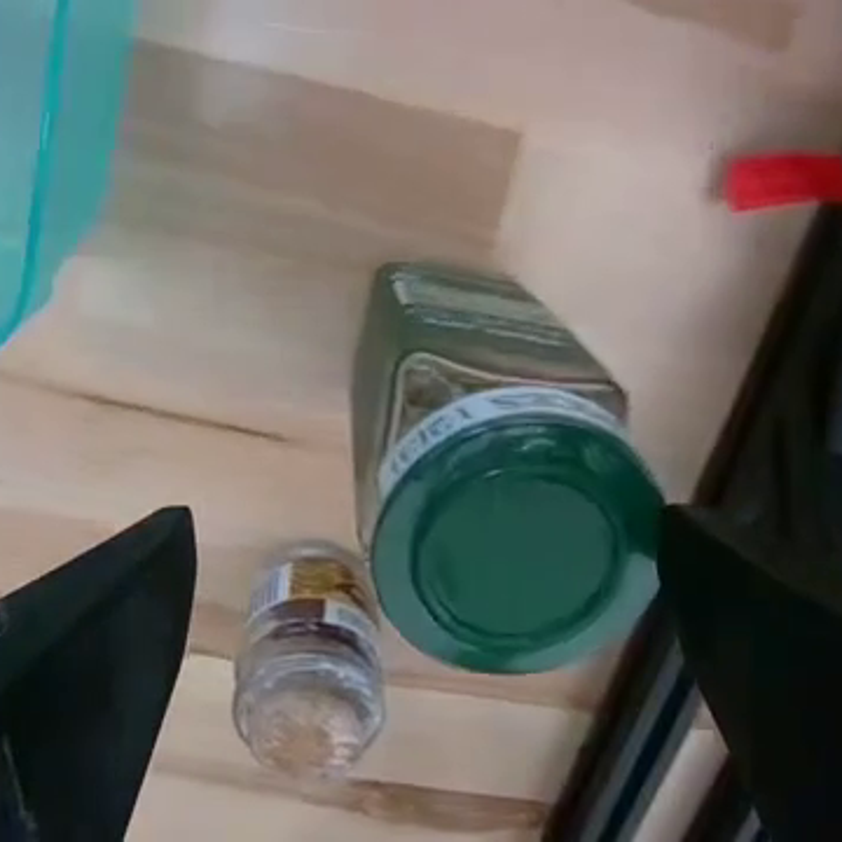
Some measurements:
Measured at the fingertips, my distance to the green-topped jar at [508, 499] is 11 millimetres.
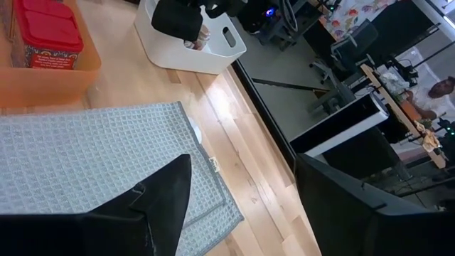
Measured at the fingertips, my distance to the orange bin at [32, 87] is 237 millimetres.
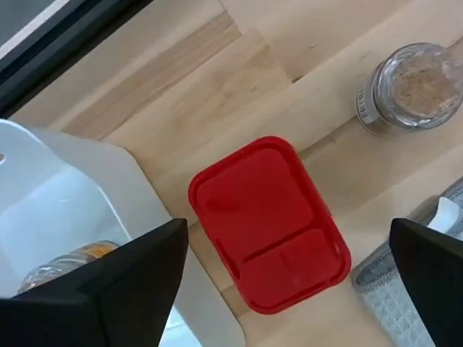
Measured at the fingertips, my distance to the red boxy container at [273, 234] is 15 millimetres.
